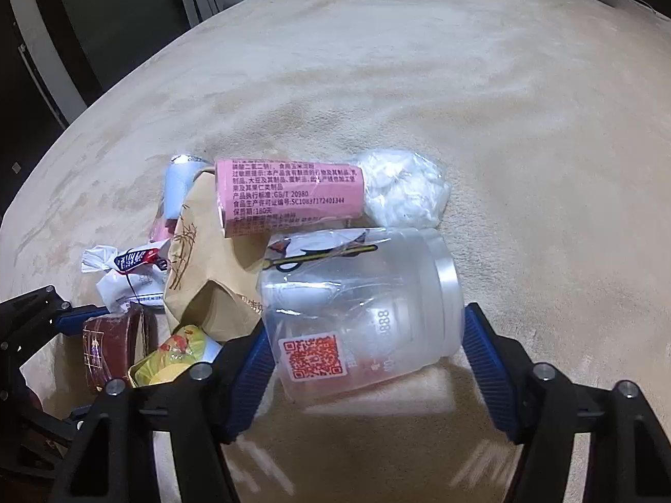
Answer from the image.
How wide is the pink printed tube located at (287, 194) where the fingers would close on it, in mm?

Approx. 27 mm.

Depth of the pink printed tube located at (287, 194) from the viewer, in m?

Approx. 0.122 m.

